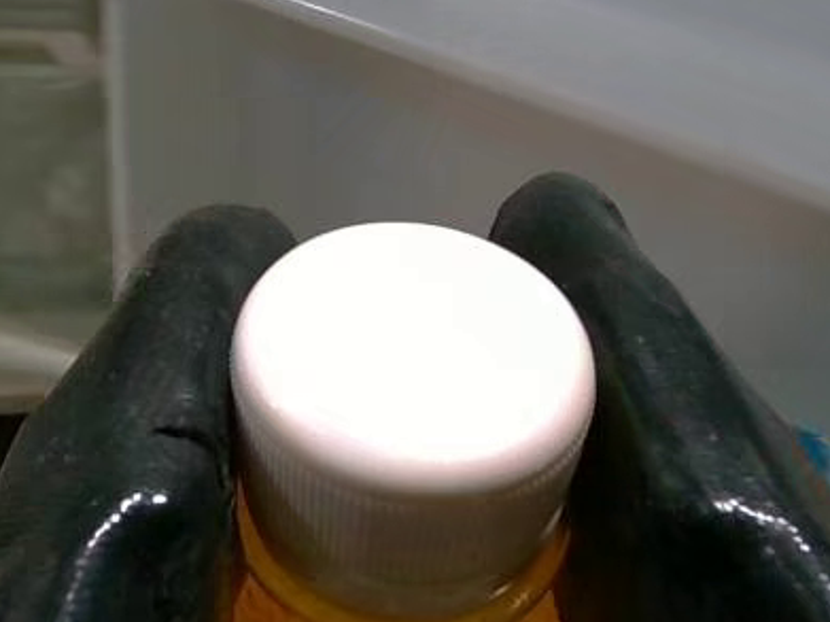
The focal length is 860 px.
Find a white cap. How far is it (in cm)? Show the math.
Location: (412, 370)
Edge pixels: (413, 223), (413, 618)
Size in pixels = 618 - 223 = 395 px
Real size ≈ 3.1 cm
Depth = focal length · real size / size in pixels = 860 · 3.1 / 395 = 6.7 cm
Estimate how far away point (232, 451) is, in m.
0.07
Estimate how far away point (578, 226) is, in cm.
8.1
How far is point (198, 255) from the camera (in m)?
0.08
